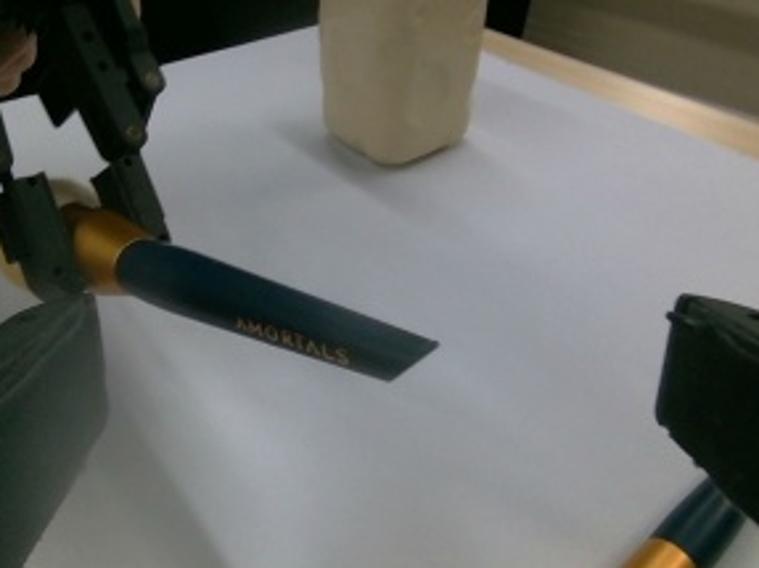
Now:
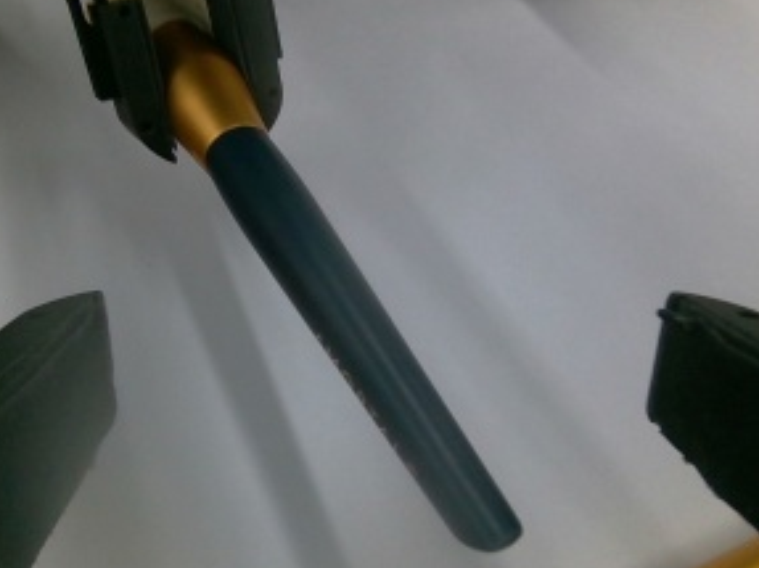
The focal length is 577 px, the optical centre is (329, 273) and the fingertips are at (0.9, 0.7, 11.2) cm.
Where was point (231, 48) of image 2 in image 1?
[121, 208]
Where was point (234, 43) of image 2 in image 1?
[122, 203]
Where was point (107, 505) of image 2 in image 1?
out of view
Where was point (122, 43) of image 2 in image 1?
[31, 203]
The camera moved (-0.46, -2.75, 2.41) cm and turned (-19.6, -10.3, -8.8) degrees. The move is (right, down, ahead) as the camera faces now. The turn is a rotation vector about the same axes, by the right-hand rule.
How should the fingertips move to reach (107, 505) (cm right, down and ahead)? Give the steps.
In image 1: out of view, so can't triangulate
Depth ≈ 17.7 cm
Right of the camera = (x - centre x) · depth / focal length = (107 - 329) · 17.7 / 577 = -6.8 cm
Down from the camera = (y - centre y) · depth / focal length = (505 - 273) · 17.7 / 577 = 7.1 cm
From the fingertips = (right, down, depth) - fingertips = (-6.8, 7.1, 17.7) - (0.9, 0.7, 11.2) = (-7.7, 6.4, 6.5) cm
Between the fingers? no
